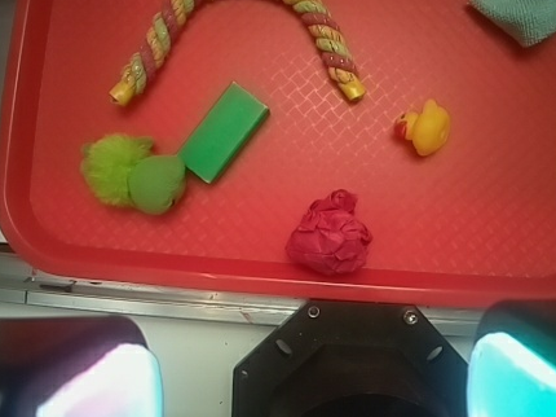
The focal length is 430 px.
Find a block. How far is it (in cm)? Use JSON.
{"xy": [226, 132], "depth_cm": 27.2}
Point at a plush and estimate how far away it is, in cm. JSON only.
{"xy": [133, 172], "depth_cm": 26.0}
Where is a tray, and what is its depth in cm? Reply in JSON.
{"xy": [298, 285], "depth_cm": 26.8}
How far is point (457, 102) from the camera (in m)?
0.29
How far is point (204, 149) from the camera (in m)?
0.27
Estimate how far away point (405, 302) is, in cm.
26.9
